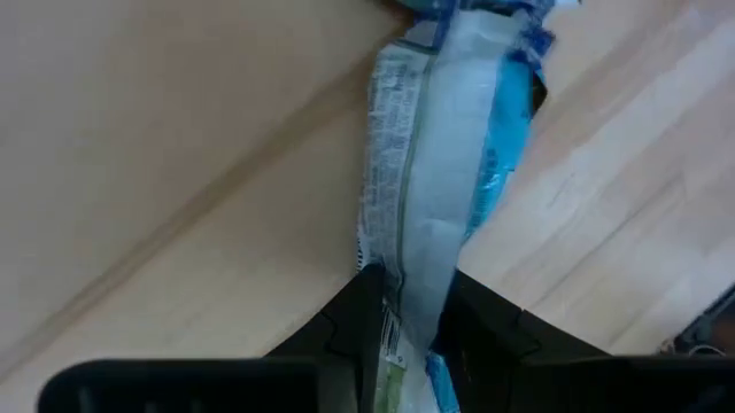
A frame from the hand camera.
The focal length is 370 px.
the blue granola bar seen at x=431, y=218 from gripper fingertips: 3.1 centimeters.
